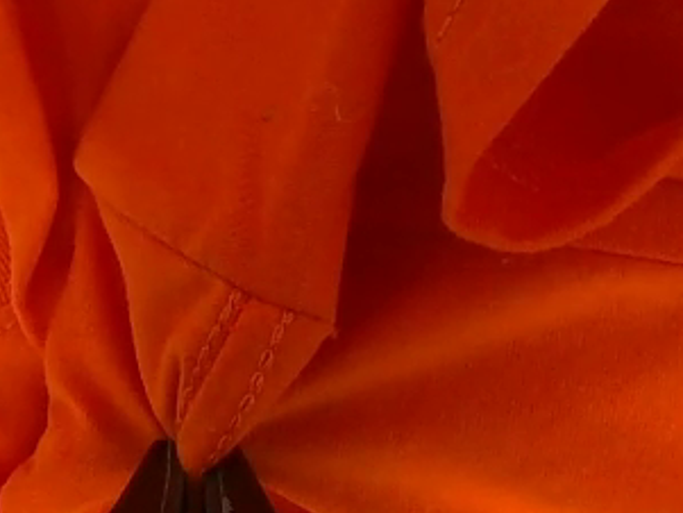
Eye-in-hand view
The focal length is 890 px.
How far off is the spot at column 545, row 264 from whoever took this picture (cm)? 13.9
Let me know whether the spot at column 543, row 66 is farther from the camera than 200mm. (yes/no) No
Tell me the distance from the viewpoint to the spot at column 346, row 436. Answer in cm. 14.1
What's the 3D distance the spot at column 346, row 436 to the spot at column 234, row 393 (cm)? 2.3
